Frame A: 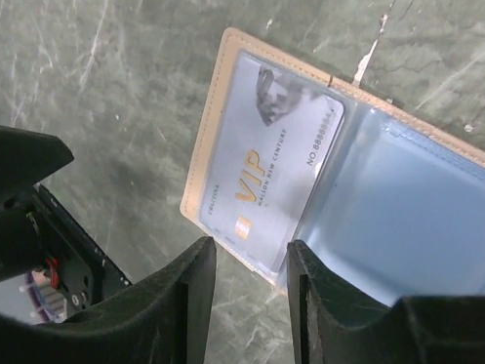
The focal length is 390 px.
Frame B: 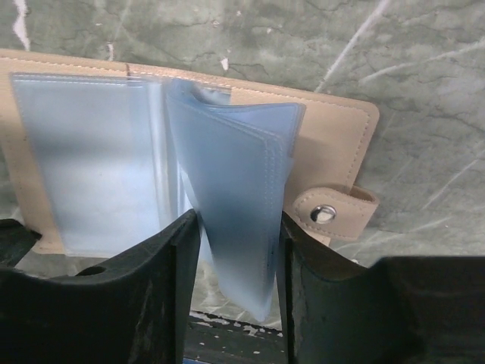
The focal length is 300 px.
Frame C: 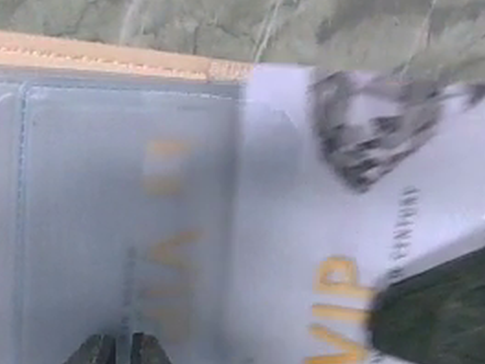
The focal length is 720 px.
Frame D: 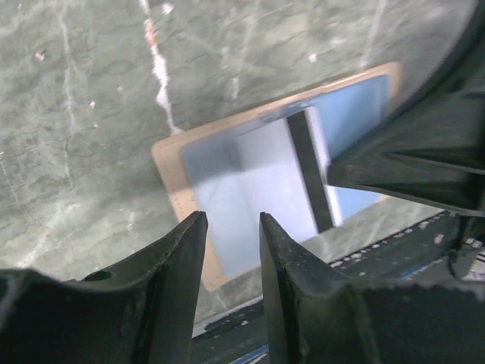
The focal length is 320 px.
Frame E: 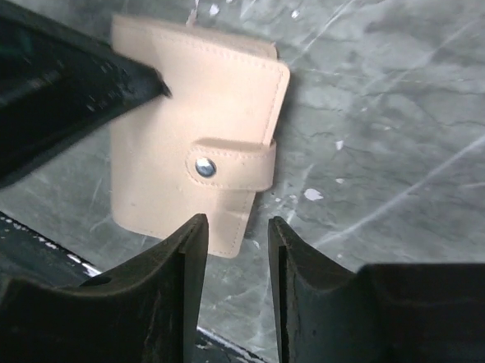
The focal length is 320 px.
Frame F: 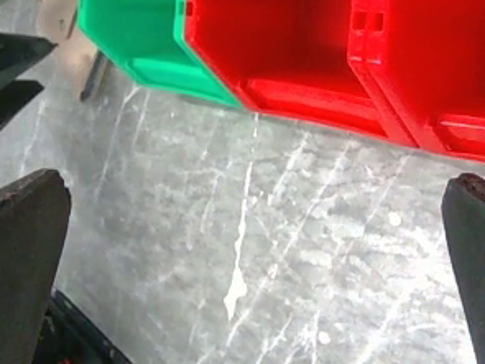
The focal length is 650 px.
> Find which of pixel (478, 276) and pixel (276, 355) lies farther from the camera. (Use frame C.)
Pixel (276, 355).
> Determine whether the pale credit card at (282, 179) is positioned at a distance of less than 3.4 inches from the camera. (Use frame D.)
No.
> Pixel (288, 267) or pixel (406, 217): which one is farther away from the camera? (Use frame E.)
Pixel (406, 217).
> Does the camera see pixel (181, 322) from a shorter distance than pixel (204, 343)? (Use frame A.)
Yes.
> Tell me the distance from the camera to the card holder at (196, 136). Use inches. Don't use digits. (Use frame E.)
Six inches.
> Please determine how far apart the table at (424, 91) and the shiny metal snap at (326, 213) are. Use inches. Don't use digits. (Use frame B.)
Three inches.
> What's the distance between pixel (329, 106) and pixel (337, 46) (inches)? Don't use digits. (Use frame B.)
One inch.
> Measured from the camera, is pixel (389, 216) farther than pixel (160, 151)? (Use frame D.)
Yes.
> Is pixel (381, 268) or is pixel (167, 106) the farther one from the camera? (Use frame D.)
Pixel (381, 268).
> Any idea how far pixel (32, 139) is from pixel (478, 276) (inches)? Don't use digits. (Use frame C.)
Three inches.
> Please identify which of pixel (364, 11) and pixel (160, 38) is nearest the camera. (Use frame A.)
Pixel (364, 11).
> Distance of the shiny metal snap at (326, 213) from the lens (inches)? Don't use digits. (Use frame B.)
Six inches.
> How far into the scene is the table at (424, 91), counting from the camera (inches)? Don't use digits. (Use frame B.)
Five inches.
